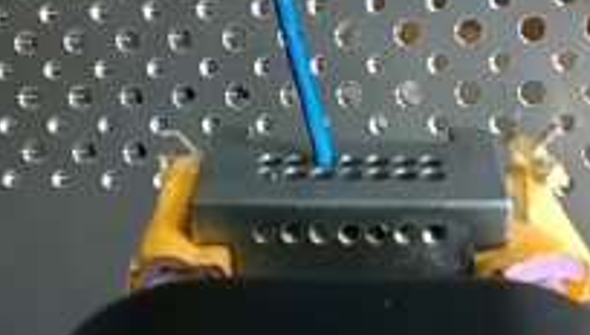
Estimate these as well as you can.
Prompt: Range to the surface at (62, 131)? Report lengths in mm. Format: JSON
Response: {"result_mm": 323}

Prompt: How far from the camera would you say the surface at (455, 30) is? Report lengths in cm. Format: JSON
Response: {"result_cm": 27.6}

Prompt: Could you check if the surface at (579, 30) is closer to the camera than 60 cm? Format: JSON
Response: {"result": true}

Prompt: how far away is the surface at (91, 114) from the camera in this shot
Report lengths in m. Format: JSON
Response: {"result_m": 0.318}

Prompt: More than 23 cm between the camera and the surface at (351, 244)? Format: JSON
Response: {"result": false}

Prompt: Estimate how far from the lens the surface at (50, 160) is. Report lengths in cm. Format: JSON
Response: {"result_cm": 32.6}

